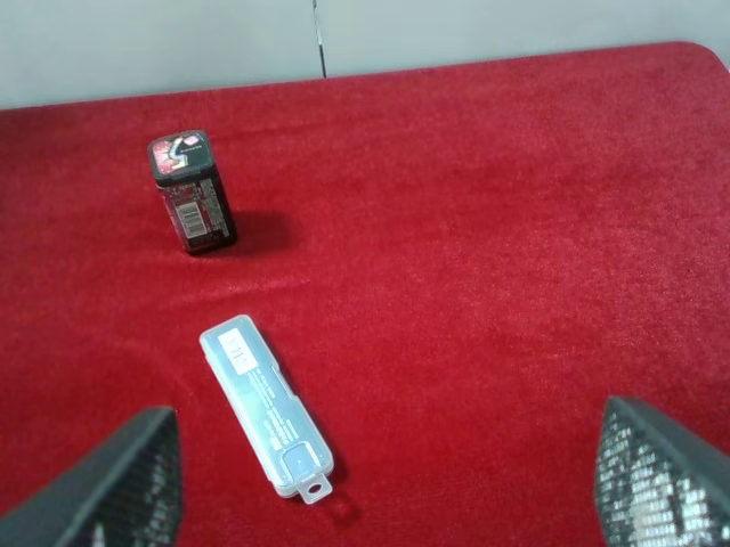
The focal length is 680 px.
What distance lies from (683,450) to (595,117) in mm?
541

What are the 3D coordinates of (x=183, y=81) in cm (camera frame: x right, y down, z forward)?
(-17.4, -19.1, 67.2)

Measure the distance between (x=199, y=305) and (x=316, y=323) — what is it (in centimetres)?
8.6

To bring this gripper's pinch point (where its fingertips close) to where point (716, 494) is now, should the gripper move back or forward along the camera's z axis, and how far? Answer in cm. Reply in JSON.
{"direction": "back", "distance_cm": 3.4}

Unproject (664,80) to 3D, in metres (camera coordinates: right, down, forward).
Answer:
(0.268, -0.175, 0.616)

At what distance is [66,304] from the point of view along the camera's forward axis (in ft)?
1.615

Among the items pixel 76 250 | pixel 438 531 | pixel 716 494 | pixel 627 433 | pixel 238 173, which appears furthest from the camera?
pixel 238 173

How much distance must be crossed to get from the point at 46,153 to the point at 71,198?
0.073 m

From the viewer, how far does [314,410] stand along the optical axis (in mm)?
422

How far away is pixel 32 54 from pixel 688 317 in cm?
59.6

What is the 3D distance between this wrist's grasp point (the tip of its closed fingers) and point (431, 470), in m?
0.286

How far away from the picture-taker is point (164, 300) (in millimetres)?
488

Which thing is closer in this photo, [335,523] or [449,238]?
[335,523]

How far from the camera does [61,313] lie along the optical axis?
487 millimetres

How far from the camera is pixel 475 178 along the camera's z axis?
55.0 centimetres

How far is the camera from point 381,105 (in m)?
0.623

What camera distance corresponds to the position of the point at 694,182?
529mm

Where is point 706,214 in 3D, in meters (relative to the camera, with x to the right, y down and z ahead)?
(0.251, -0.046, 0.506)

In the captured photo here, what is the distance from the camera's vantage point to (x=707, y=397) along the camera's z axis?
1.344 ft

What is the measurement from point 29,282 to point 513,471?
36.6 cm

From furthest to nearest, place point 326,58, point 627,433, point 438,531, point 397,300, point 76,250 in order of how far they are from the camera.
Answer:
1. point 326,58
2. point 76,250
3. point 397,300
4. point 438,531
5. point 627,433

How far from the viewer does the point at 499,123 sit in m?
0.594

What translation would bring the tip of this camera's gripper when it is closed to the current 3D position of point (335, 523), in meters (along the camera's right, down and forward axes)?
(-0.019, 0.103, 0.256)

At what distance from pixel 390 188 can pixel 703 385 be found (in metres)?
0.264

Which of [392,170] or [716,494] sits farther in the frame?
[392,170]

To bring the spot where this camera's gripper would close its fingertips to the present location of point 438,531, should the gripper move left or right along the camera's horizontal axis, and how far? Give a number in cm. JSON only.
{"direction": "right", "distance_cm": 3.6}

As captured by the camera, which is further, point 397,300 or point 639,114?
point 639,114
